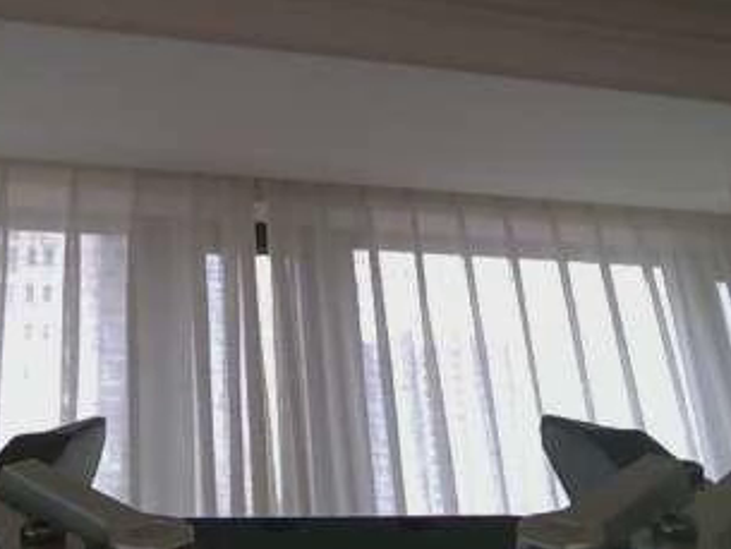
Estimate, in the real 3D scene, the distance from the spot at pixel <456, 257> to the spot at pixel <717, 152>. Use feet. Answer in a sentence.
The actual distance between the spot at pixel <456, 257> and the spot at pixel <717, 152> is close to 2.7 feet.
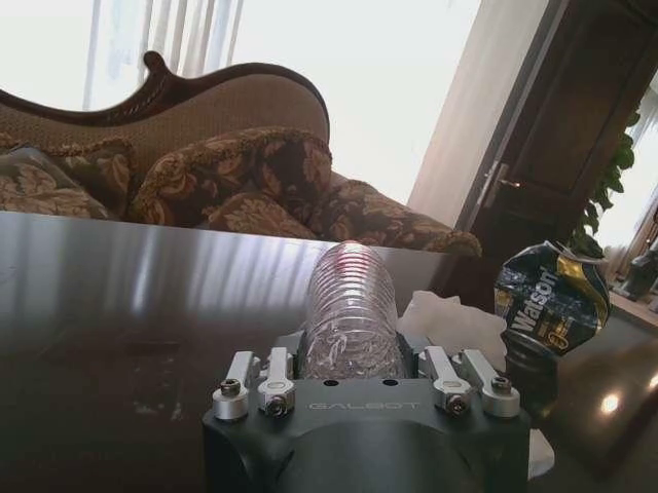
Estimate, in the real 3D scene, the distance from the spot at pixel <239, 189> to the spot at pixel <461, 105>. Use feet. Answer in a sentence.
The actual distance between the spot at pixel <239, 189> and the spot at pixel <461, 105> is close to 4.8 feet.
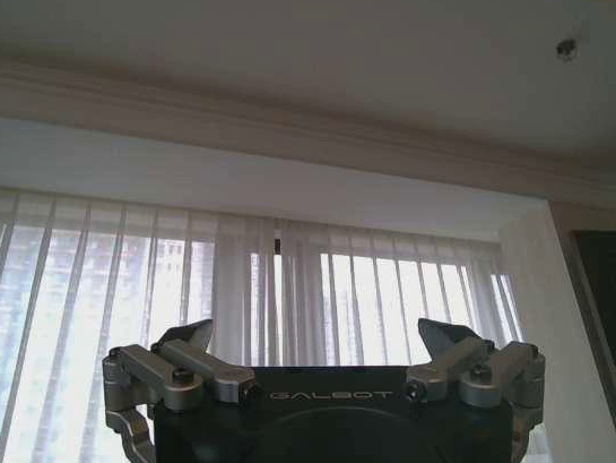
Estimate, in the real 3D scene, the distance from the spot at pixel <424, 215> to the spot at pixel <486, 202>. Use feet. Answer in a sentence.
The actual distance between the spot at pixel <424, 215> and the spot at pixel <486, 202> is close to 1.2 feet.
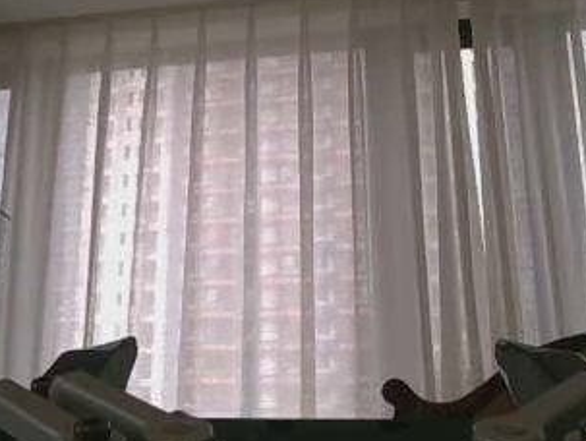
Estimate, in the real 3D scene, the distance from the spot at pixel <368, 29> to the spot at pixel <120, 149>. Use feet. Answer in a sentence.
The actual distance between the spot at pixel <368, 29> and the spot at pixel <120, 149> is close to 3.2 feet.
